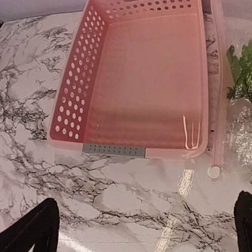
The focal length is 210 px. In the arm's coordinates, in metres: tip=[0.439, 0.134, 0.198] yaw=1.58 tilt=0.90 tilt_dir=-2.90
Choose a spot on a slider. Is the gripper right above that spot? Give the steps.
Slider: pixel (214, 172)
Where the gripper would land: (182, 197)
Error right in the image ≈ 0.044 m
Error up in the image ≈ 0.031 m
Image right, in the arm's axes = (cos(yaw), sin(yaw)) = (cos(1.58), sin(1.58)) = (-0.009, 1.000)
Image up, in the arm's axes = (-sin(yaw), cos(yaw)) = (-1.000, -0.009)
Move = error right * image right + error up * image up = 0.044 * (-0.009, 1.000) + 0.031 * (-1.000, -0.009) = (-0.031, 0.044) m
Target = tip + move = (0.439, 0.134) + (-0.031, 0.044) = (0.408, 0.178) m
Length of the move = sqrt((-0.031)^2 + 0.044^2) = 0.054 m
Lined up (within 0.02 m)? 0.054 >= 0.02, so no
